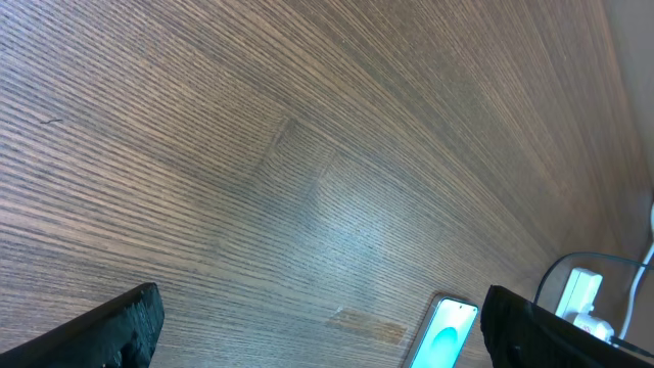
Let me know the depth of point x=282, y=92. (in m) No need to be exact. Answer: 0.17 m
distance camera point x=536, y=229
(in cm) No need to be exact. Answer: 38 cm
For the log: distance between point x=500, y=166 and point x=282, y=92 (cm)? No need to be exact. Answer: 23 cm
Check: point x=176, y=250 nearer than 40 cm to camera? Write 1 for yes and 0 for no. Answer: 1
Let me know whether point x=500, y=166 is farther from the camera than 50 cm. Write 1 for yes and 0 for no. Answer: 0
